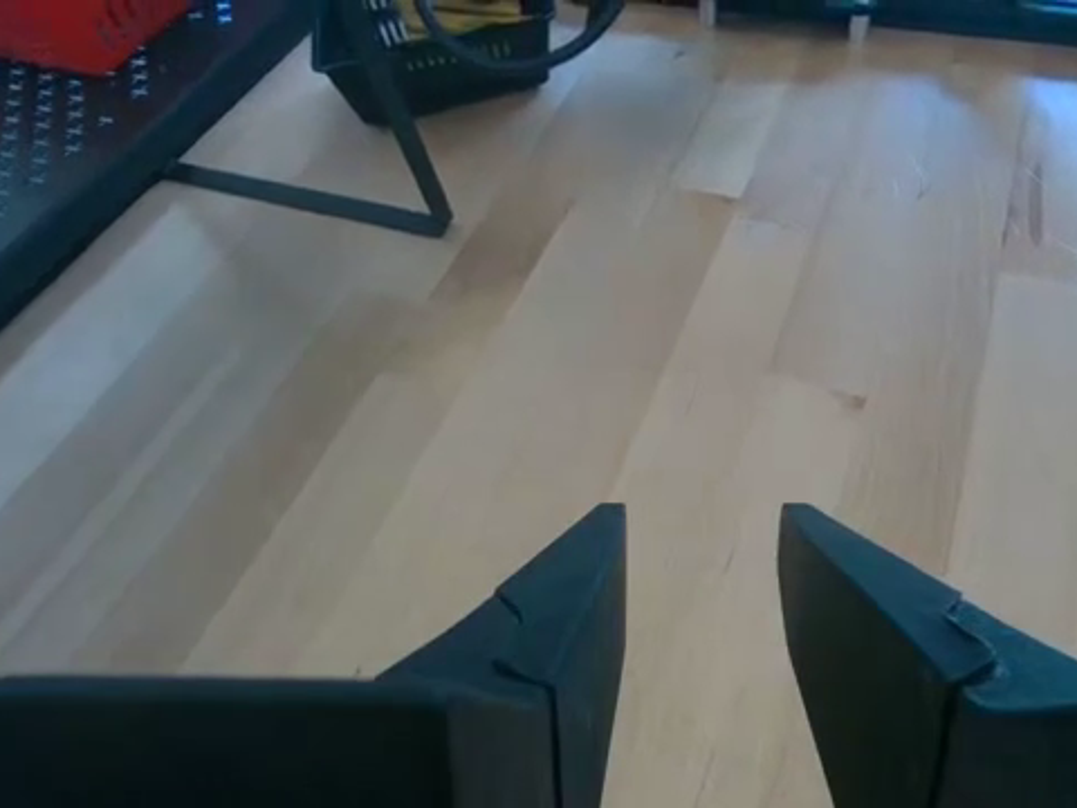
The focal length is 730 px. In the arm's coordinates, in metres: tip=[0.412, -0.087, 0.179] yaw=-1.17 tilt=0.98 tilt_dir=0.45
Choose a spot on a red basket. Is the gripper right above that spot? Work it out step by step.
Red basket: at (70, 34)
Where the gripper would land: (699, 766)
Error right in the picture ~ -0.215 m
Error up in the picture ~ 0.214 m
Picture right, in the arm's axes = (cos(yaw), sin(yaw)) = (cos(-1.17), sin(-1.17)) = (0.390, -0.921)
Picture up, in the arm's axes = (-sin(yaw), cos(yaw)) = (0.921, 0.390)
Move = error right * picture right + error up * picture up = -0.215 * (0.390, -0.921) + 0.214 * (0.921, 0.390) = (0.113, 0.281) m
Target = tip + move = (0.412, -0.087) + (0.113, 0.281) = (0.525, 0.194) m
Distance to move = sqrt(0.113**2 + 0.281**2) = 0.303 m
Lined up (within 0.02 m)? 0.303 >= 0.02, so no
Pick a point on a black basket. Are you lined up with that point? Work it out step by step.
Black basket: at (438, 81)
Where the gripper would land: (699, 766)
Error right in the picture ~ -0.146 m
Error up in the picture ~ 0.399 m
Picture right, in the arm's axes = (cos(yaw), sin(yaw)) = (cos(-1.17), sin(-1.17)) = (0.390, -0.921)
Picture up, in the arm's axes = (-sin(yaw), cos(yaw)) = (0.921, 0.390)
Move = error right * picture right + error up * picture up = -0.146 * (0.390, -0.921) + 0.399 * (0.921, 0.390) = (0.311, 0.290) m
Target = tip + move = (0.412, -0.087) + (0.311, 0.290) = (0.723, 0.203) m
Distance to move = sqrt(0.311**2 + 0.290**2) = 0.425 m
Lined up (within 0.02 m)? 0.425 >= 0.02, so no
